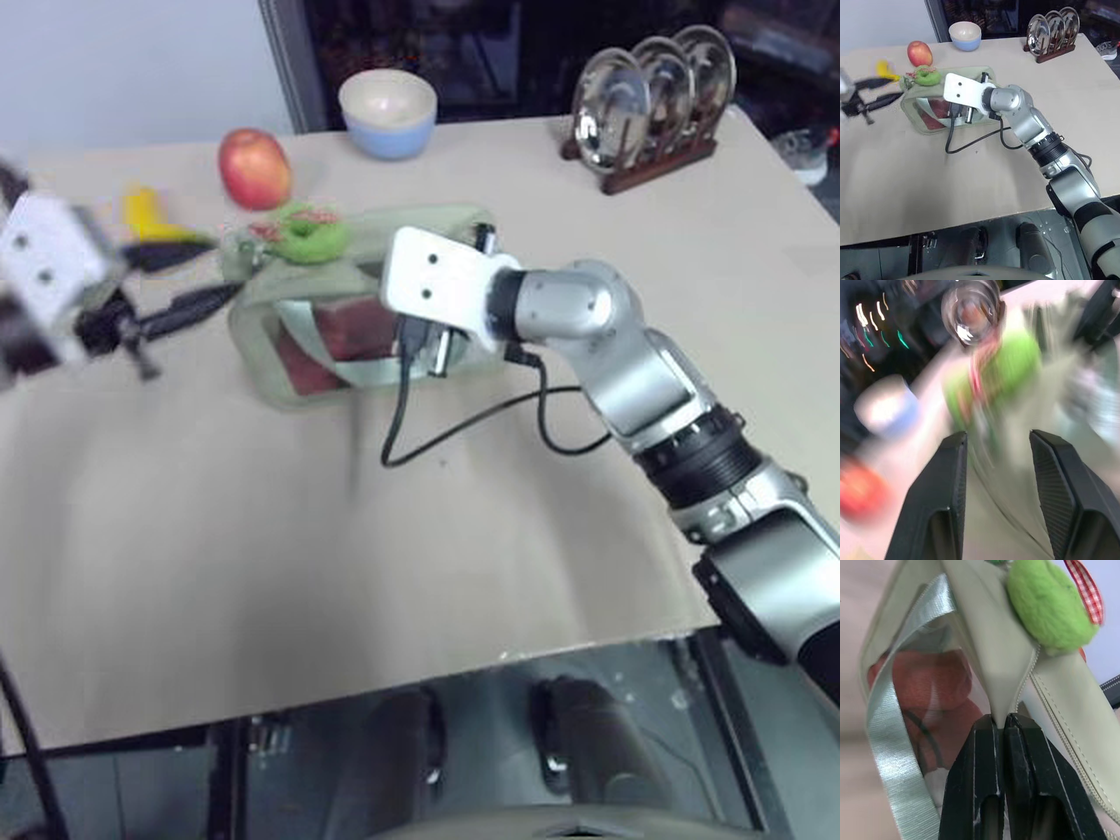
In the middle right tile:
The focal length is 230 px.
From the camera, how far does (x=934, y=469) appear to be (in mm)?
69

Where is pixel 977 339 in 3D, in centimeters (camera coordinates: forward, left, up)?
(64.4, 0.6, 22.4)

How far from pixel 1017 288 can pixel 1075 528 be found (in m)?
0.870

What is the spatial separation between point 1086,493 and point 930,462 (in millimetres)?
46

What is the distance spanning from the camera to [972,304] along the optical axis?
23.71 inches

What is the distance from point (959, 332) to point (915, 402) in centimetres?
24.7

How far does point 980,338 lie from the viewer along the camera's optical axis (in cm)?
64.2

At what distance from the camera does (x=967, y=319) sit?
24.89 inches

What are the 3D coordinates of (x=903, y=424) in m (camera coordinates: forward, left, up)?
(0.529, 0.175, -0.010)

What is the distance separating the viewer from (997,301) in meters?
0.596

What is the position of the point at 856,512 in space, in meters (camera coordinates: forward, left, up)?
(0.374, 0.204, -0.154)

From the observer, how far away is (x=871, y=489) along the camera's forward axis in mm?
376

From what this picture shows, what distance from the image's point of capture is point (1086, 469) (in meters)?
0.068

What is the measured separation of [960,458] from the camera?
7.6 cm

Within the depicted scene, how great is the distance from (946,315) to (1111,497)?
2.133 ft

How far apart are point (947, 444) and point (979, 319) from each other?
60.8cm

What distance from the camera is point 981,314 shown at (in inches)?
24.08

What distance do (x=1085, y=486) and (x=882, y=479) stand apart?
39.9 centimetres
